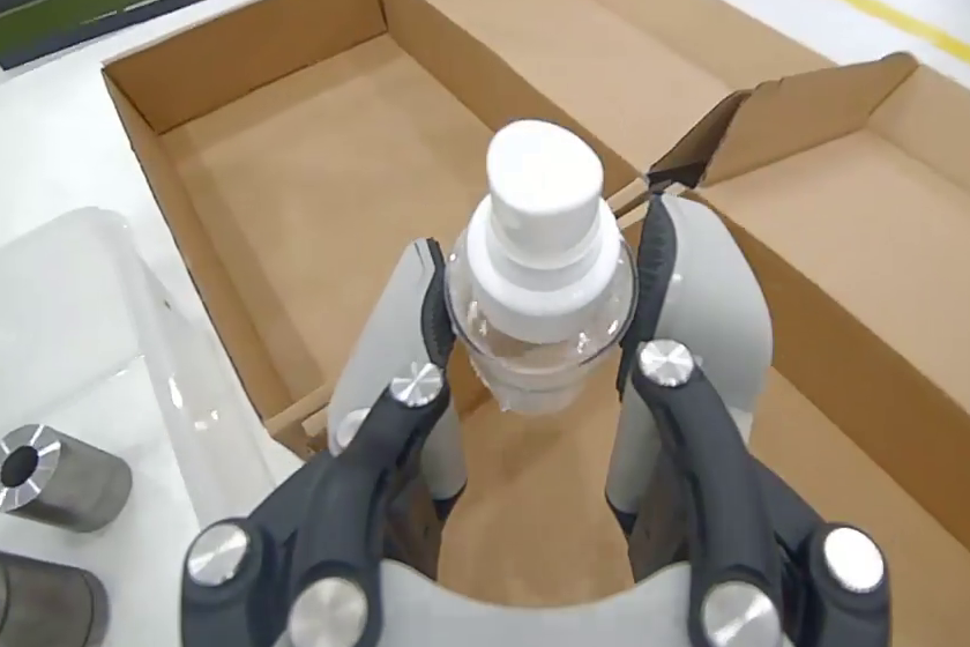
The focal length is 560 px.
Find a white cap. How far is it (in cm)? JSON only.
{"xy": [545, 232], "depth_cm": 8.4}
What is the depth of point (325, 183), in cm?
38.2
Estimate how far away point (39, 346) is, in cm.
27.1
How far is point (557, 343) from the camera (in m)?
0.101
